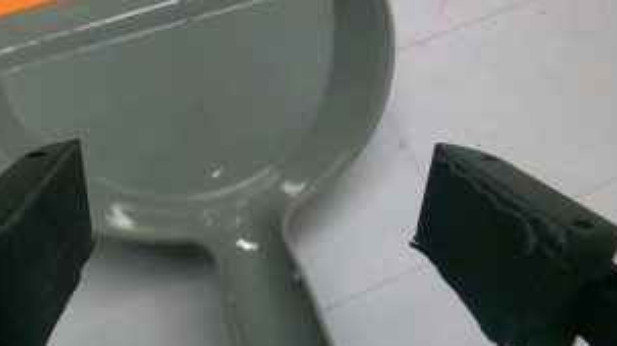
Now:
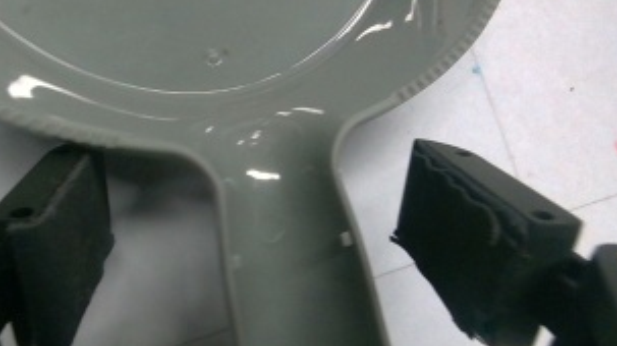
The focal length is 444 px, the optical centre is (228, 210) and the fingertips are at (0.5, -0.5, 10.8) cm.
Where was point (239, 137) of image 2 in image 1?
[228, 222]
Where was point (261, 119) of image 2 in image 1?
[242, 207]
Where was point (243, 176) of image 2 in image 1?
[234, 247]
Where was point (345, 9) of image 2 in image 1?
[303, 114]
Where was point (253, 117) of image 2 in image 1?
[237, 207]
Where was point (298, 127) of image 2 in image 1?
[263, 210]
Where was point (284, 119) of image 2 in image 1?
[255, 205]
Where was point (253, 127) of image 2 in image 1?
[236, 214]
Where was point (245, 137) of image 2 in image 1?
[232, 221]
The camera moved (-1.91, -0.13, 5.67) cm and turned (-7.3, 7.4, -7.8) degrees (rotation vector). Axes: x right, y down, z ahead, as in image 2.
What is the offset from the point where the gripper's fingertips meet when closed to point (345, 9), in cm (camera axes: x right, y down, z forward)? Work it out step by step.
Match in image 1: (303, 114)
Lens distortion: small
Corrected for the turn = (303, 114) rotated by (7.3, -7.4, 7.8) degrees = (263, 62)
Disparity in x = 263 - 345 = -82 px
Pixels from centre = 263 - 228 = 35 px
Depth = (focal length * move right - pixels from centre * move ahead) / disparity = (444 * (-1.91) - 35 * 5.67) / (-82) = (-848.04 - 198.45) / (-82) = -1046.49 / (-82) = 12.8 cm
Right of the camera = (x - centre x) * depth / focal length = (345 - 228) * 12.8 / 444 = 3.4 cm
Down from the camera = (y - centre y) * depth / focal length = (9 - 210) * 12.8 / 444 = -5.8 cm
Offset = (right, down, depth) - fingertips = (3.4, -5.8, 12.8) - (0.5, -0.5, 10.8) = (2.9, -5.3, 2.0) cm
Would the fingertips close on that exact spot? no
